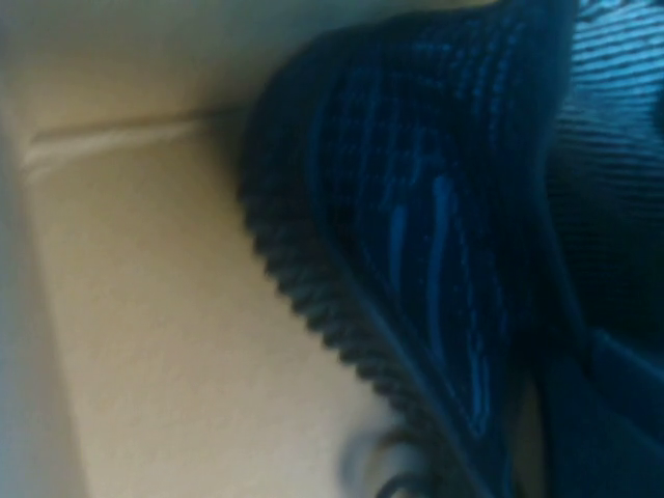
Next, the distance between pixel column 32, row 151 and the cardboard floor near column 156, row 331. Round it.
The estimated distance from the cardboard floor near column 156, row 331 to pixel column 32, row 151 is 3 inches.
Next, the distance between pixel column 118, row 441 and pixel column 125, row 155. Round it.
The estimated distance from pixel column 125, row 155 to pixel column 118, row 441 is 4 inches.
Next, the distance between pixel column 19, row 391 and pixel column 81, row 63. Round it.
The estimated distance from pixel column 81, row 63 to pixel column 19, row 391 is 4 inches.
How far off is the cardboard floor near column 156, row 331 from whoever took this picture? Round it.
Looking through the camera, the cardboard floor near column 156, row 331 is about 8 inches away.
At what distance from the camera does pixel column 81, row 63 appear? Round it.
By my estimate, pixel column 81, row 63 is 8 inches from the camera.
